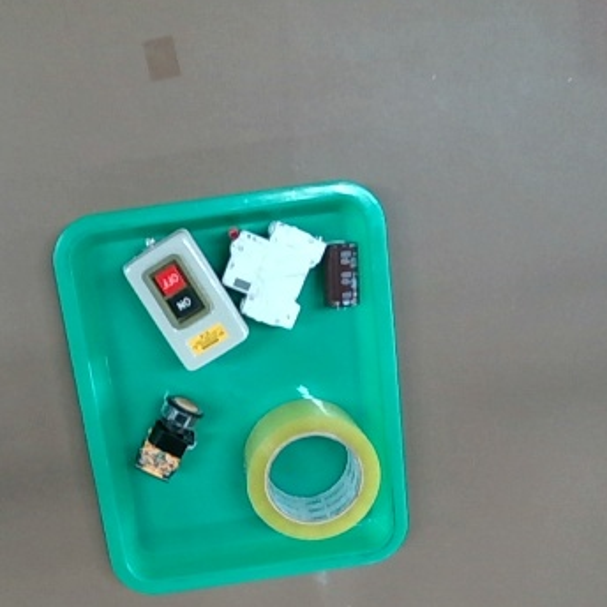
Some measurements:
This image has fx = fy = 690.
Should a claim that the green tray at (182, 533) takes up more space than the tape be corrected? no
Along a one-metre shelf, which could you line up fewer of, end to end: the tape or the green tray at (182, 533)? the green tray
If you covered the right half of this photo with your hand, would most of the green tray at (182, 533) still be visible? yes
Is more or less of the green tray at (182, 533) found on the photo's left half than on its right half? more
